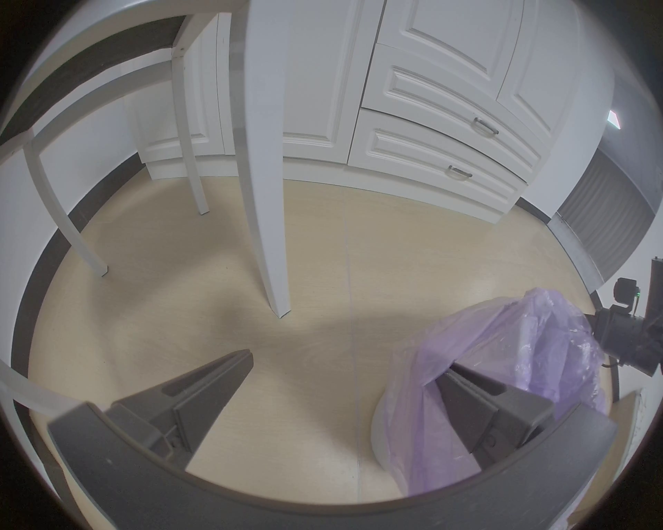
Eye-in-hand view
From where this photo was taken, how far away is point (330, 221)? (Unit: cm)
Roughly 47.2 cm.
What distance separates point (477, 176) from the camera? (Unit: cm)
Roughly 50.3 cm.
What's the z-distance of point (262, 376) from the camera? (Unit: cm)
Roughly 23.4 cm.
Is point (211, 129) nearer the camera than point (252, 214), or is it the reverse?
Point (252, 214).
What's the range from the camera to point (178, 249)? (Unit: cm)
Roughly 33.9 cm.
